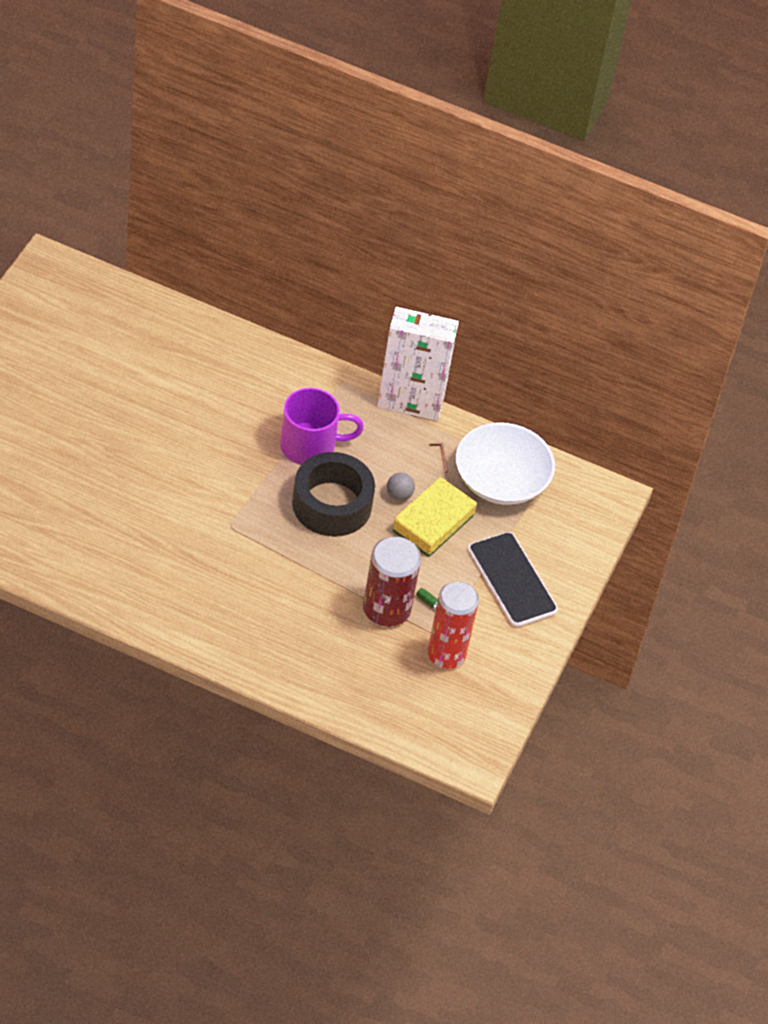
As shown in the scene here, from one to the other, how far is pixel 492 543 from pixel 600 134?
2087 millimetres

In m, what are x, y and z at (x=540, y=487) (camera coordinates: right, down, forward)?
(0.218, -0.034, 3.735)

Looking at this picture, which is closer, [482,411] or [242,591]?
[242,591]

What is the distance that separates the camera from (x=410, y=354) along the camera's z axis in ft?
12.22

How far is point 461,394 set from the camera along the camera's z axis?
14.245 ft

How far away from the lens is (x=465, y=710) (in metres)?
3.53

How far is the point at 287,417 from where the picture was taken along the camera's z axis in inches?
145.52

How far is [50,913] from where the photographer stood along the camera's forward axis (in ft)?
14.24

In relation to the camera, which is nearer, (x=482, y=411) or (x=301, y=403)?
(x=301, y=403)

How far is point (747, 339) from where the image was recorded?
5269mm

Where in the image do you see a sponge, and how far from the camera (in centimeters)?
[434, 516], 367.9 centimeters

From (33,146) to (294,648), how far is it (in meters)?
2.13

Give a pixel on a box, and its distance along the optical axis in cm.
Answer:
(417, 363), 373.6 cm

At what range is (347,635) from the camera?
3.58 meters

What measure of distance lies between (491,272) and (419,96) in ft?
1.07

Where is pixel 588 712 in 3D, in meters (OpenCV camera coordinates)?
(0.358, 0.351, 4.689)

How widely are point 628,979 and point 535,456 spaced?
1.05 m

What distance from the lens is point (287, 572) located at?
11.925ft
